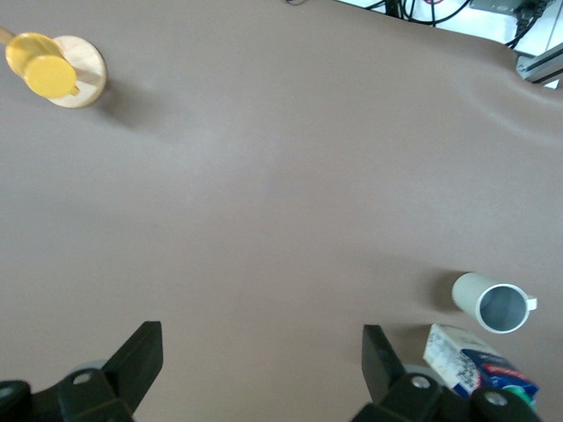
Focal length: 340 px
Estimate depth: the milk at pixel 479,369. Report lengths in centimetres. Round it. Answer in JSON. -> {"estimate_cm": 50}
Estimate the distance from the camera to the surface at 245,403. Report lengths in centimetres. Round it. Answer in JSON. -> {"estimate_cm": 67}
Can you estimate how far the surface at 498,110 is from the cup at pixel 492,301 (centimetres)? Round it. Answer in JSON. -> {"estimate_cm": 36}
